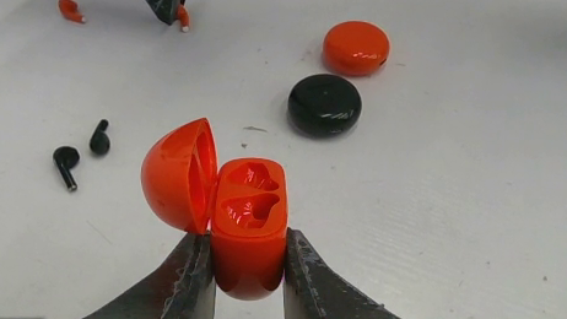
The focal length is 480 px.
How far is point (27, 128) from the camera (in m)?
0.339
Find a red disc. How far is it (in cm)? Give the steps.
Pixel: (356, 47)
Edges: (323, 48), (389, 48)
Size in the image = 389 − 323 = 66 px
Real size ≈ 4.8 cm
Distance = focal length × real size / size in the image = 480 × 4.8 / 66 = 34.9 cm
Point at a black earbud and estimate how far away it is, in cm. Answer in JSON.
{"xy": [100, 141], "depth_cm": 31.6}
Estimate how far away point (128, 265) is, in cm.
27.1
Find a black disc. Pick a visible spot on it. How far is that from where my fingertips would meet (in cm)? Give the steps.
Where the fingertips would meet: pixel (249, 242), depth ≈ 14.9 cm
Black disc: pixel (324, 102), depth ≈ 31.6 cm
Ahead = object depth − fingertip depth = 31.6 − 14.9 = 16.7 cm
Right of the fingertips ≈ 4.9 cm
Down from the fingertips ≈ -7.1 cm
Straight-line distance = √(ahead² + right² + down²) = √(16.7² + 4.9² + (-7.1)²) = 18.8 cm
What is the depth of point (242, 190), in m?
0.139
